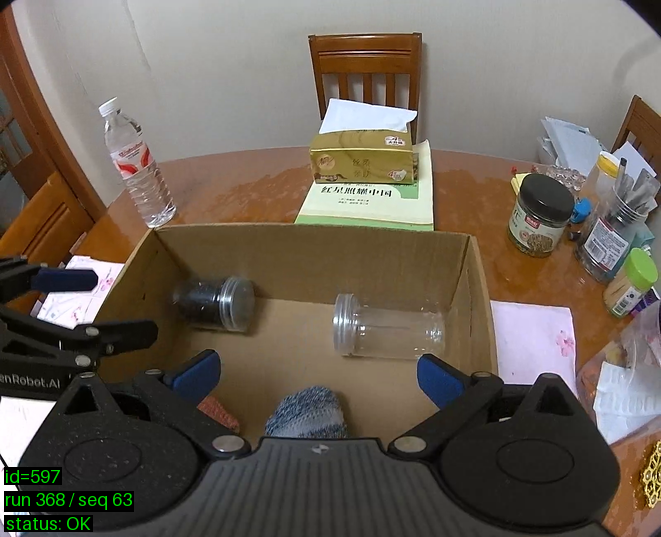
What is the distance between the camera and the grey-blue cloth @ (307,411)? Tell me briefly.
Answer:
About 21 cm.
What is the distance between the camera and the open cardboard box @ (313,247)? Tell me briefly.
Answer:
Close to 25 cm.
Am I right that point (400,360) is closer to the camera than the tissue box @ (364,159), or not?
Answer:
yep
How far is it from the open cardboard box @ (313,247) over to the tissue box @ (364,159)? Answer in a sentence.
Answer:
It's about 18 cm.
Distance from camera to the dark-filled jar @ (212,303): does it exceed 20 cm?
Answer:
yep
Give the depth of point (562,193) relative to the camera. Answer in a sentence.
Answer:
The depth is 26 cm.
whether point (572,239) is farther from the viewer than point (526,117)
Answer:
nope
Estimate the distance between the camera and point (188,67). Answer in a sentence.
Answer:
The camera is 97 cm from point (188,67).
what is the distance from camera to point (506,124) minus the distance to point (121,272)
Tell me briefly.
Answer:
About 66 cm further away.
